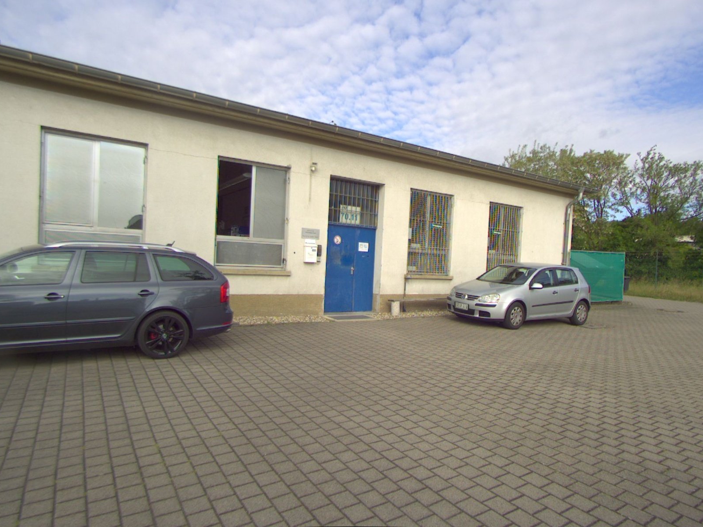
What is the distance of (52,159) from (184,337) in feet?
12.8

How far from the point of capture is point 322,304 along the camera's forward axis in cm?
1067

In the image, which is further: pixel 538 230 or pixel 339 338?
pixel 538 230

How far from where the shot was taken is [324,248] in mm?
10591

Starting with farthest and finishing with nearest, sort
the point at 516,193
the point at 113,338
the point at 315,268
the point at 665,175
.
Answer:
the point at 665,175
the point at 516,193
the point at 315,268
the point at 113,338

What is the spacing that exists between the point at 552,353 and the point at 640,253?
38855 mm

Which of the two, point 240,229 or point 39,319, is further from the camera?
point 240,229

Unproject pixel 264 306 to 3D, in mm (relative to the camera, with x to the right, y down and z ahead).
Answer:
(-1903, 908, 9507)

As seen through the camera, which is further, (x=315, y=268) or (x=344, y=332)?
(x=315, y=268)

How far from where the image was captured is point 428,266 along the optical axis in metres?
13.8

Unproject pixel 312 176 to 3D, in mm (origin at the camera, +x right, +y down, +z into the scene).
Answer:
(-892, -1930, 10012)

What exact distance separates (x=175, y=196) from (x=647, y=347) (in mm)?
9300

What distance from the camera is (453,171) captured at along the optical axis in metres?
12.5

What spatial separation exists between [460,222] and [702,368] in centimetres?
716

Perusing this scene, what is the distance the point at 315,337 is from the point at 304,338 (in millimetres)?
190

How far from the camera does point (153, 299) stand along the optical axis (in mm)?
5709

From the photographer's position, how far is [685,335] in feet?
32.1

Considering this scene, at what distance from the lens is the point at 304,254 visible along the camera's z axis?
9.89 m

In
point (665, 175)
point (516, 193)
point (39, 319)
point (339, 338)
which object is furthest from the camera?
point (665, 175)

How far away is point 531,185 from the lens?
14362 millimetres

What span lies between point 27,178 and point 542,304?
1064 cm

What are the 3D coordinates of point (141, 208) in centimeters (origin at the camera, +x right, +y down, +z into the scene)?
(-397, -99, 822)

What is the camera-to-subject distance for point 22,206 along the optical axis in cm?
720
